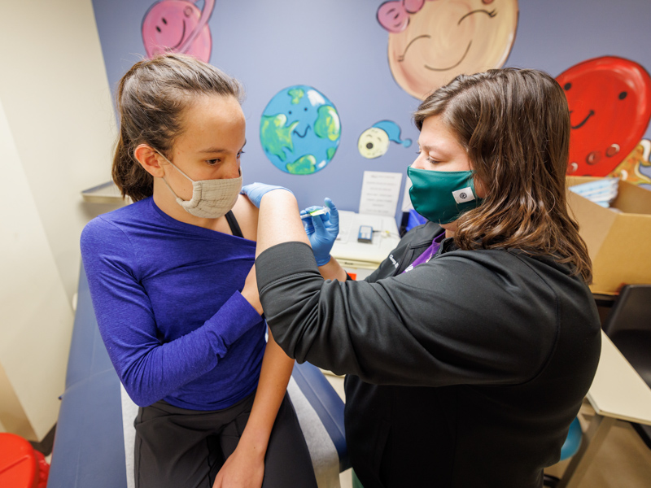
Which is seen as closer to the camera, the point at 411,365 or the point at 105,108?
the point at 411,365

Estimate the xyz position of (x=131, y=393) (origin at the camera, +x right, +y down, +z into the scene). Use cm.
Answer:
(-49, 38, 77)

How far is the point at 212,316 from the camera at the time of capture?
86 cm

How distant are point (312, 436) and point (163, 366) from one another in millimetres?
653

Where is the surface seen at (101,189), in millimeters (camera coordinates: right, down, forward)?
(-1522, -373, 2082)

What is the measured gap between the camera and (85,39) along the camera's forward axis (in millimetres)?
2010

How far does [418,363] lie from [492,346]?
14 centimetres

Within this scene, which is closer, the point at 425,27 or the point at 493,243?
the point at 493,243

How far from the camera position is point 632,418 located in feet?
3.56

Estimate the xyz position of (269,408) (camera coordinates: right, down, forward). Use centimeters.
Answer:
(-18, 52, 97)

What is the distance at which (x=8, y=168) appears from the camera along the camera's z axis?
144cm

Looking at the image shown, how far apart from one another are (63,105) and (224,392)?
199cm

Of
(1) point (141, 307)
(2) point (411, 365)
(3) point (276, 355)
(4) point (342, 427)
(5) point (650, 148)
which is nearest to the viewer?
(2) point (411, 365)

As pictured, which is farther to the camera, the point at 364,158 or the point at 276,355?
the point at 364,158

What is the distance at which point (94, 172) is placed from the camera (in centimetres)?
212

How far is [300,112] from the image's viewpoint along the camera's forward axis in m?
2.24

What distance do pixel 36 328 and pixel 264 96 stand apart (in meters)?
1.97

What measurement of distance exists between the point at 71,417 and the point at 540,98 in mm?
1830

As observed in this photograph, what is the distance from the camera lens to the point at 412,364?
1.88ft

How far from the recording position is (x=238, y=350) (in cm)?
101

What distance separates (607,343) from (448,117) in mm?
1447

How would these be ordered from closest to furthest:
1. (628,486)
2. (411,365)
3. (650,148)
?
(411,365) < (628,486) < (650,148)

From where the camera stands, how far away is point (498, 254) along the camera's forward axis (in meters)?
0.61
